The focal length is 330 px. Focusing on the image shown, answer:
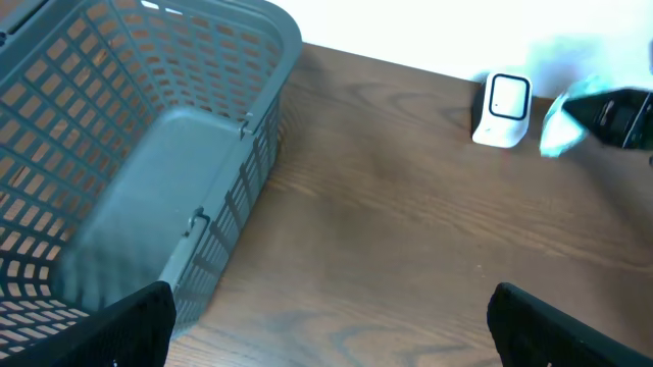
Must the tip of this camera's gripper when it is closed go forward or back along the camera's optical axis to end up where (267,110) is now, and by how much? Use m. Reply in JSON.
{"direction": "forward", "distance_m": 0.232}

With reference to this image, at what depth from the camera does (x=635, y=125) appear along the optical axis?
371 mm

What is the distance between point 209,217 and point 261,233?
27.3 centimetres

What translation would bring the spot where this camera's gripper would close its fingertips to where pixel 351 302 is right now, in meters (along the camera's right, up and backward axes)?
(0.038, -0.154, -0.429)

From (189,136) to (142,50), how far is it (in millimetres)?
160

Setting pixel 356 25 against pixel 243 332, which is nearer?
pixel 243 332

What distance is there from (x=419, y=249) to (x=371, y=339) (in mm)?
167

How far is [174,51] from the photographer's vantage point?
0.48 m

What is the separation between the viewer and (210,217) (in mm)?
293

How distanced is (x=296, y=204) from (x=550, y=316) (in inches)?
20.56

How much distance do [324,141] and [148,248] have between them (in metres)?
0.35

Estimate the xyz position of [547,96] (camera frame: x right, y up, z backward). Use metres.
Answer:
(0.474, 0.189, -0.712)

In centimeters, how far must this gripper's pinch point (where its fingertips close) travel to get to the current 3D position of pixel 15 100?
44.9

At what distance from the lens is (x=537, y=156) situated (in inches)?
25.86

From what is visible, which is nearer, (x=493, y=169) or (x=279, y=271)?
(x=279, y=271)

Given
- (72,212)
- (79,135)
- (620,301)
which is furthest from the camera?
(620,301)

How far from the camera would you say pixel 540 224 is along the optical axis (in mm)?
599

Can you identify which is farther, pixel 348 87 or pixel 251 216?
pixel 348 87

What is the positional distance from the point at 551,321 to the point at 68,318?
539 millimetres

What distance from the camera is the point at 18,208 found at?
0.41 m

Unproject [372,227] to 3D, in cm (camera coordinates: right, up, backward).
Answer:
(7.7, -7.7, -57.6)

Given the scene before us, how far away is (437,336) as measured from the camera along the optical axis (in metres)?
0.51

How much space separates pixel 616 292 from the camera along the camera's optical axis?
559 millimetres

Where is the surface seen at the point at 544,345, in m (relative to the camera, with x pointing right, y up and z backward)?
(0.048, -0.036, -0.073)

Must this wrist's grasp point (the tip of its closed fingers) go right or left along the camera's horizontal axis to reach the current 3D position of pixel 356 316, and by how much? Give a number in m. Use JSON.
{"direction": "right", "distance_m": 0.045}

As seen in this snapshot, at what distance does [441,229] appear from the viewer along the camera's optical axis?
1.911 feet

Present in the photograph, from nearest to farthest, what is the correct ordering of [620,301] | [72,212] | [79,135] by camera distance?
[79,135], [72,212], [620,301]
